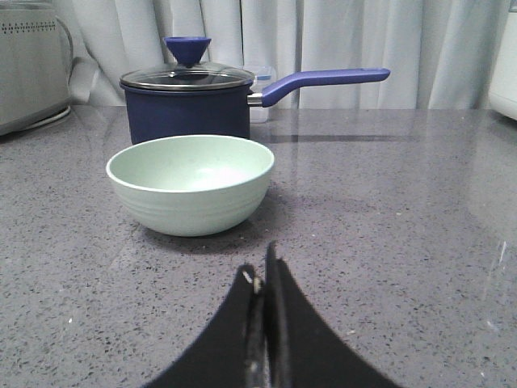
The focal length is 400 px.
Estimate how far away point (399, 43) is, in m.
0.687
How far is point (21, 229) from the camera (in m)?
0.335
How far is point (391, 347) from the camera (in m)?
0.215
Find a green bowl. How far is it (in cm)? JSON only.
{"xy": [191, 183], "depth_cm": 38.8}
